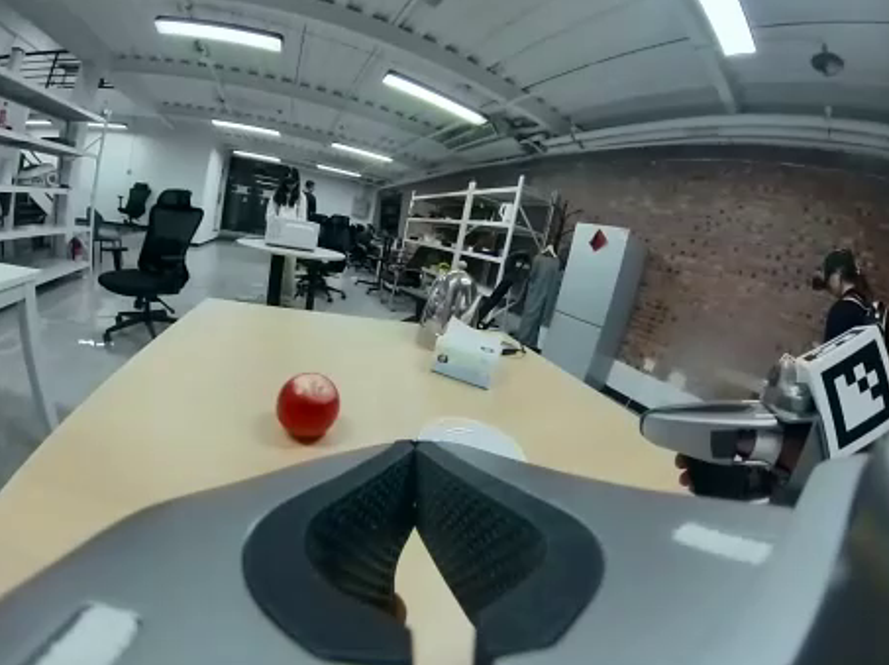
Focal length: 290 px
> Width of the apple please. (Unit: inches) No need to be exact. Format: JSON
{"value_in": 3}
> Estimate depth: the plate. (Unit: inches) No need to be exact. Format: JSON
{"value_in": 16}
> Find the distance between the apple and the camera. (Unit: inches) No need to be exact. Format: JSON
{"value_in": 13}
